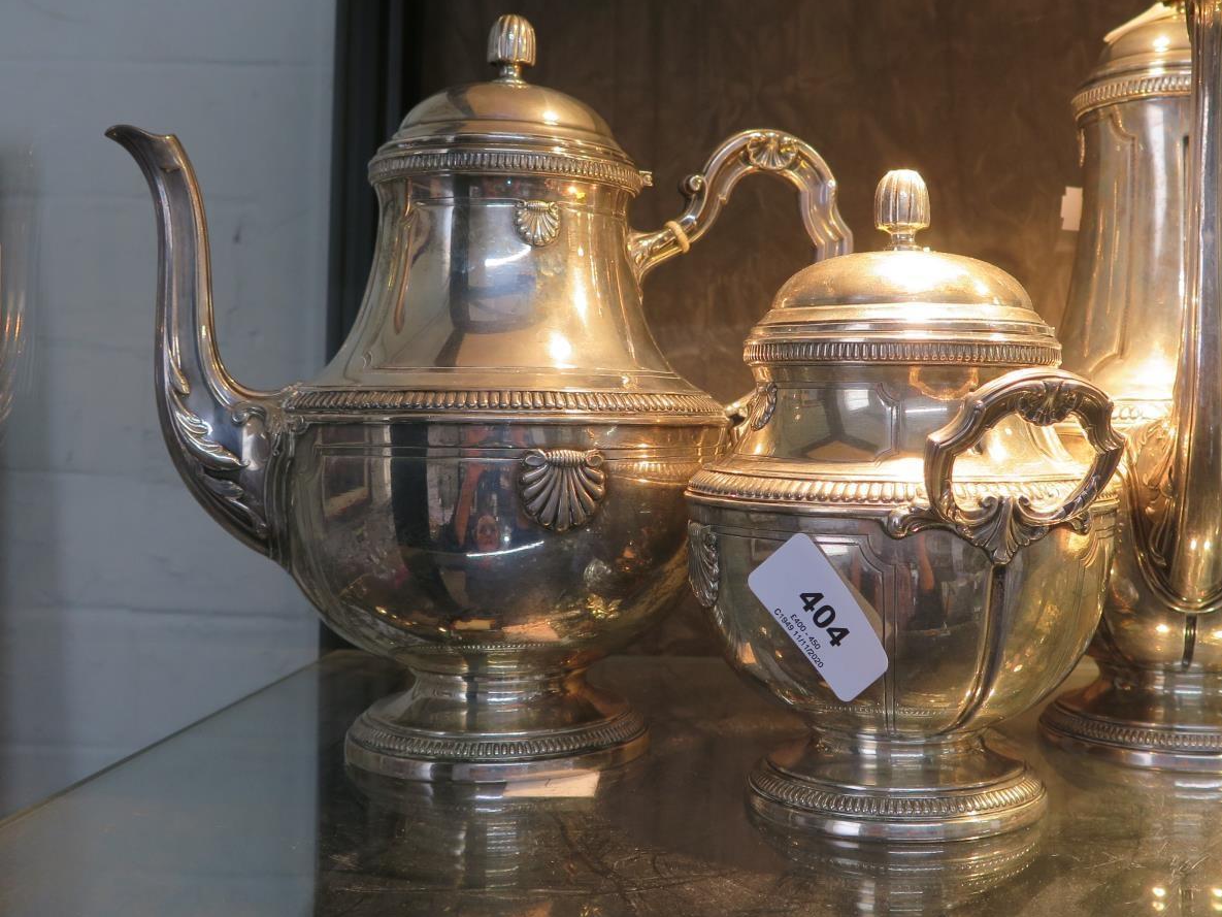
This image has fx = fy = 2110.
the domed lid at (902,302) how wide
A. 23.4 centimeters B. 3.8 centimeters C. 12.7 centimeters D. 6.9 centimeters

D

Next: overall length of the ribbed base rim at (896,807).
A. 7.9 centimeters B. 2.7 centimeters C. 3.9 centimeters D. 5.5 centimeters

A

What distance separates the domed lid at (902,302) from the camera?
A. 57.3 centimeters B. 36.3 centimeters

A

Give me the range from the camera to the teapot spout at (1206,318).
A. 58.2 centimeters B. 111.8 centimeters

A

